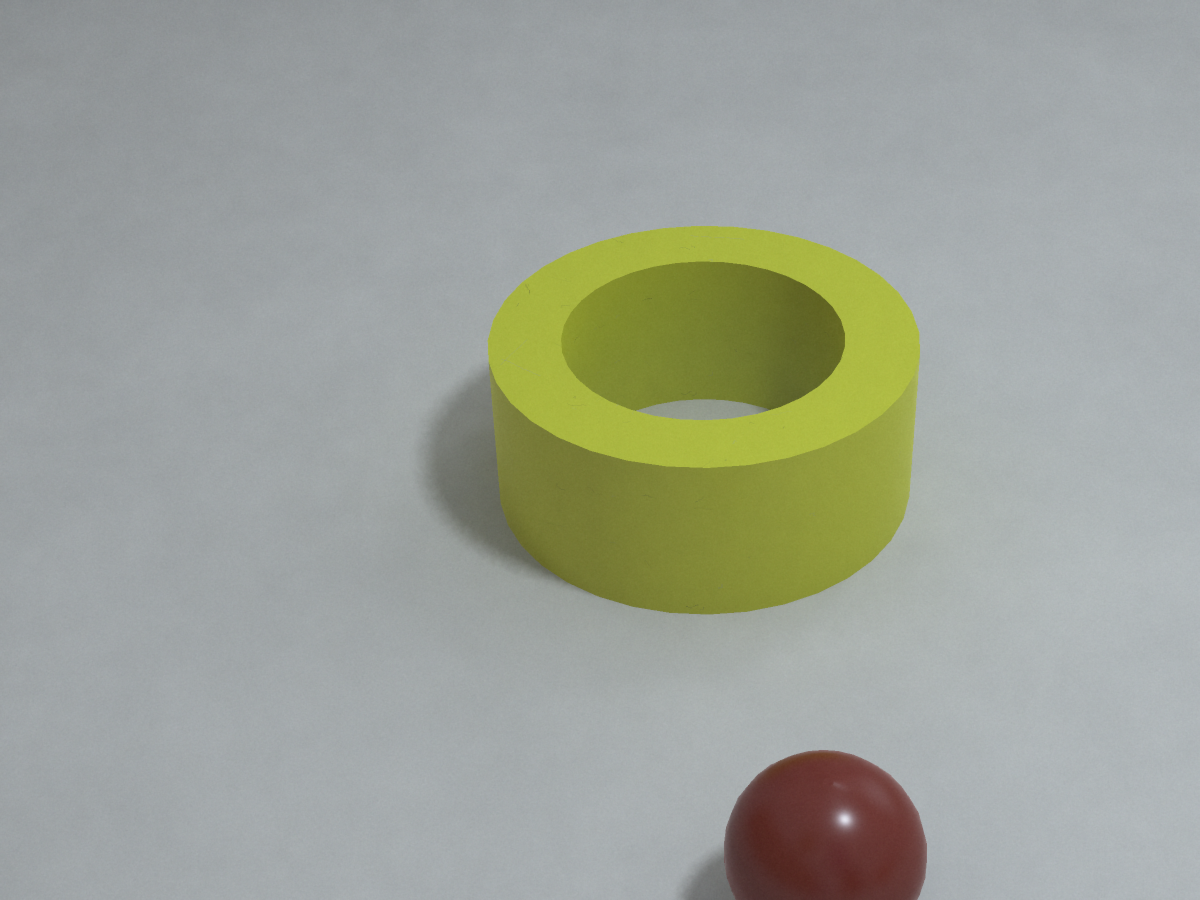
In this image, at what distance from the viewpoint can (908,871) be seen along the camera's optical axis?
15.79 inches

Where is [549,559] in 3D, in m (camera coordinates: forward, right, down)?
(0.523, -0.013, 0.029)

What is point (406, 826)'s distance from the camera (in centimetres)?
45.5

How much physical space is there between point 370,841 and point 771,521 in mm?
127

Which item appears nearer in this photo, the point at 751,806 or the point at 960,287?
the point at 751,806

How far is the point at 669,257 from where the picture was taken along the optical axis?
559 mm

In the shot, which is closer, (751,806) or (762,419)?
(751,806)

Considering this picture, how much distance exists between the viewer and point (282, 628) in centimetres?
51.1

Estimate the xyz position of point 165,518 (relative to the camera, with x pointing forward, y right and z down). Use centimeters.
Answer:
(54.9, -12.1, 1.9)

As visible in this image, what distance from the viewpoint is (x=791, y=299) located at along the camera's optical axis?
0.552 m

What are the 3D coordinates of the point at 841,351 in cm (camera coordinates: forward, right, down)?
(53.3, 6.5, -2.7)

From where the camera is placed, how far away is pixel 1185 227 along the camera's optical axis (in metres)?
0.654

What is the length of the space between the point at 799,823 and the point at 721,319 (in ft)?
0.669

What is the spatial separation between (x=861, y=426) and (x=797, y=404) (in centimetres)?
1.8

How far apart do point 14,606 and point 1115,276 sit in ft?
1.158

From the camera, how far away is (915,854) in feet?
1.324

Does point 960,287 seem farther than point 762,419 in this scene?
Yes

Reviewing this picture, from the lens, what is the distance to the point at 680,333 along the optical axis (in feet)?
1.873

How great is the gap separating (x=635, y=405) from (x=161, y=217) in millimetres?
204

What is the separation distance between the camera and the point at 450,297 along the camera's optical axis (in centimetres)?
63.5

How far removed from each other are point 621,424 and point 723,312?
0.083 m

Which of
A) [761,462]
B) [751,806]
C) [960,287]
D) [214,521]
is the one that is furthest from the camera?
[960,287]

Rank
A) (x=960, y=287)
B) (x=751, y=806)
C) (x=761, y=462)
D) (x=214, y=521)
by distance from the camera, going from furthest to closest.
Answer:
(x=960, y=287) > (x=214, y=521) > (x=761, y=462) > (x=751, y=806)
